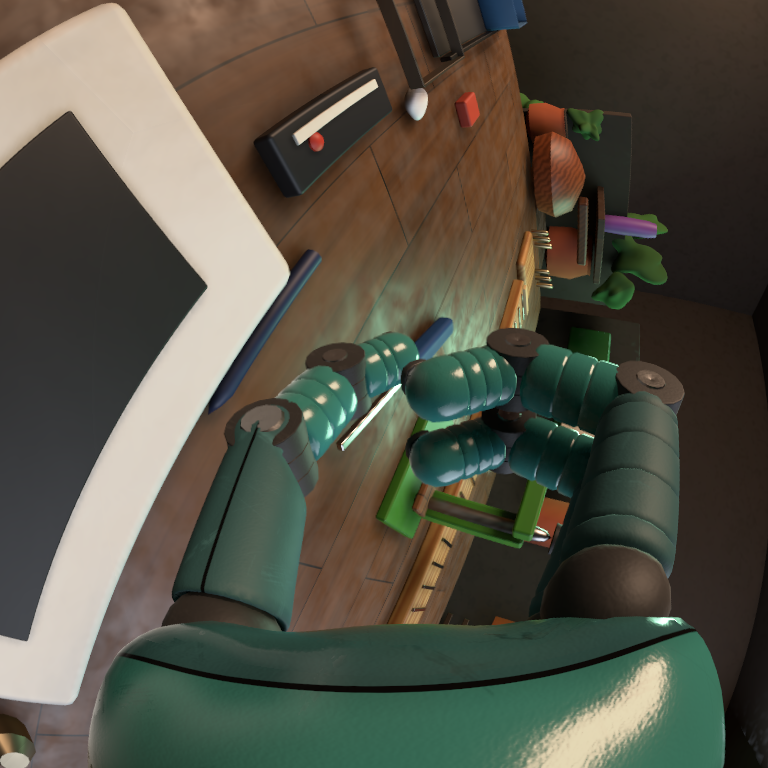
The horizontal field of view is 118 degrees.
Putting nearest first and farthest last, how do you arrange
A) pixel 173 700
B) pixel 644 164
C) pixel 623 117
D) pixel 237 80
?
1. pixel 173 700
2. pixel 237 80
3. pixel 623 117
4. pixel 644 164

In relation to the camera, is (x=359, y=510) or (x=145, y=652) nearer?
(x=145, y=652)

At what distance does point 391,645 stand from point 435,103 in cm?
59.1

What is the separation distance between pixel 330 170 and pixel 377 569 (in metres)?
0.544

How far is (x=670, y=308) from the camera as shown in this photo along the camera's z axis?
2.378 meters

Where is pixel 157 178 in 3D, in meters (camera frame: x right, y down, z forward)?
(-0.109, -0.099, 0.137)

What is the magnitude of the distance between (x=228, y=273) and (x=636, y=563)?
213mm

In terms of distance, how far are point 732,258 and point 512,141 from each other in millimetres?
2470

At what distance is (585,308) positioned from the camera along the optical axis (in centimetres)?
266.8

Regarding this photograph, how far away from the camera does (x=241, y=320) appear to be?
206mm

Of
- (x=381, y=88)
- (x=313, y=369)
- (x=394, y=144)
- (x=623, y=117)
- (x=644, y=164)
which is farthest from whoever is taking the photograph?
(x=644, y=164)

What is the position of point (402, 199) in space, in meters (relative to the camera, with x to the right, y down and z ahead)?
(0.022, -0.219, 0.404)

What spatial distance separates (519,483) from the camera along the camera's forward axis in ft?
5.504

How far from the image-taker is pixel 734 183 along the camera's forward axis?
1383 millimetres

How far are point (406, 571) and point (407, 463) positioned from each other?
0.964ft

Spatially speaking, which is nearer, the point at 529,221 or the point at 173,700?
the point at 173,700

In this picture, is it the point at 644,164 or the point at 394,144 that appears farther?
the point at 644,164

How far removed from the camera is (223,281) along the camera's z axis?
0.189 meters

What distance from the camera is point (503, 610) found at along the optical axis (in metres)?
1.377

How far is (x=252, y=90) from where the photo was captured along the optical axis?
196 mm

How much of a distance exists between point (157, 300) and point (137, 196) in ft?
0.172

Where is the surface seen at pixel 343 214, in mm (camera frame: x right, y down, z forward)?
(-38, -157, 319)

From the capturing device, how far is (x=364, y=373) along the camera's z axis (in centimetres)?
11.0
